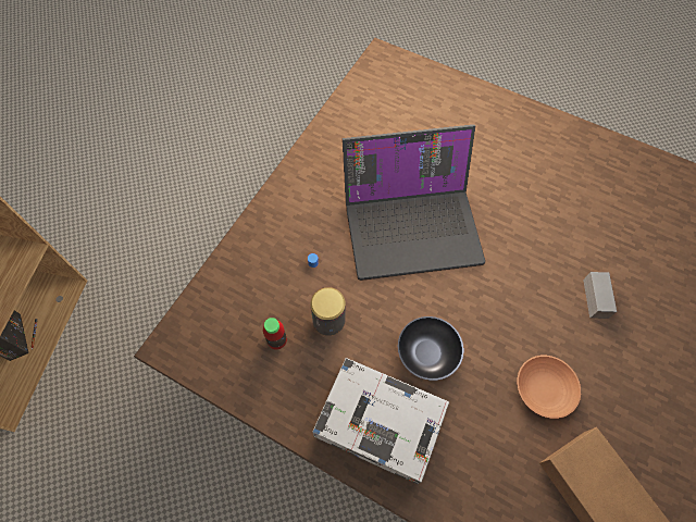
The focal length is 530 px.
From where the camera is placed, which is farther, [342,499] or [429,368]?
[342,499]

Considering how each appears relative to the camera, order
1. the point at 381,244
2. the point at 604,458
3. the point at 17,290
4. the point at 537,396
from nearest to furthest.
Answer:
the point at 604,458 → the point at 537,396 → the point at 381,244 → the point at 17,290

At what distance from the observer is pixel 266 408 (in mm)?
1132

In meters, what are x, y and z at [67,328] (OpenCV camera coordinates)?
(-1.000, 0.243, 1.897)

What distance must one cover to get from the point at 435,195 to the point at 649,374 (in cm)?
63.7

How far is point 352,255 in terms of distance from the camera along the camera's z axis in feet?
4.26

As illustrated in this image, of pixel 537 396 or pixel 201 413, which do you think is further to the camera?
pixel 201 413

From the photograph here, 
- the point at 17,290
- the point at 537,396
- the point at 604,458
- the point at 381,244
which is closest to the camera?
the point at 604,458

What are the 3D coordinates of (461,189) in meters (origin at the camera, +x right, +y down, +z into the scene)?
(0.291, -0.182, 1.361)

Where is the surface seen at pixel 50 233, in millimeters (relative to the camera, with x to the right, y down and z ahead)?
(-1159, -108, 2071)

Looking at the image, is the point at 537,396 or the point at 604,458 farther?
the point at 537,396

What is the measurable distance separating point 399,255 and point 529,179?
42.1cm

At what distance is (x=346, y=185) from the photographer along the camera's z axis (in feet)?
4.28

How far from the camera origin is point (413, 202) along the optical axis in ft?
4.43

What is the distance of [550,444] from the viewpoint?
1.10 m

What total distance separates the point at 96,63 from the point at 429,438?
2.33m

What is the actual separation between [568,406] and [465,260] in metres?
0.39

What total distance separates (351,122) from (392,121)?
11.3 cm

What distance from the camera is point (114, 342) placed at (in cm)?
187.6

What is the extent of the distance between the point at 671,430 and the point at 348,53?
2.05 m

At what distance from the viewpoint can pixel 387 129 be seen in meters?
1.47

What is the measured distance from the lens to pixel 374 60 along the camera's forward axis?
1.59 m

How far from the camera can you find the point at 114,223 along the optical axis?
2.09 m
